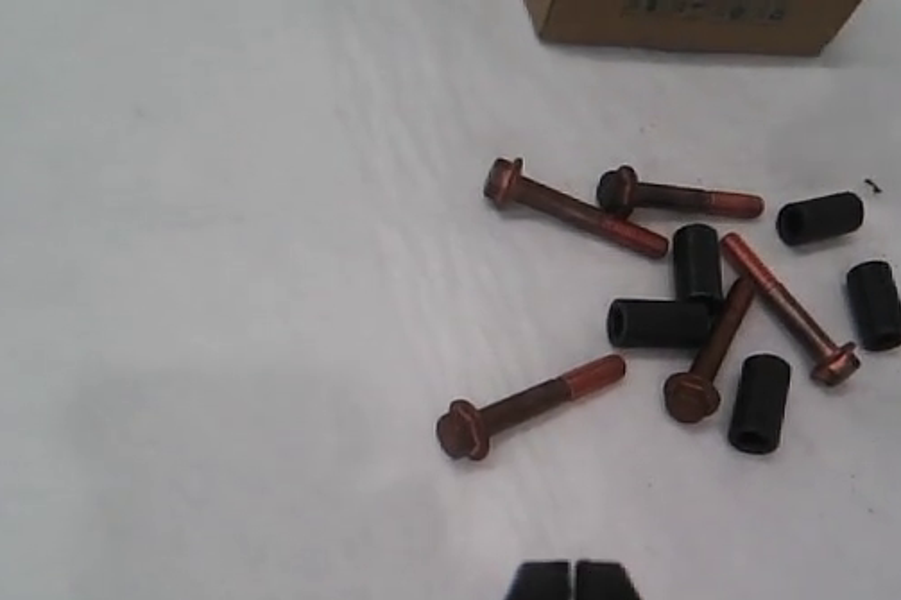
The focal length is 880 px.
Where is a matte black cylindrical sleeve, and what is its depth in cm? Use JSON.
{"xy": [832, 215], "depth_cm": 36.3}
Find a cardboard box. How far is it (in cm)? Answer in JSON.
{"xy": [799, 27], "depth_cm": 40.5}
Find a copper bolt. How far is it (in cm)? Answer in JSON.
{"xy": [839, 362], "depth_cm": 33.8}
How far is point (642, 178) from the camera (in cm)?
37.8
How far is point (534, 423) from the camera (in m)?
0.318
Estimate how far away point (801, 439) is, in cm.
34.9
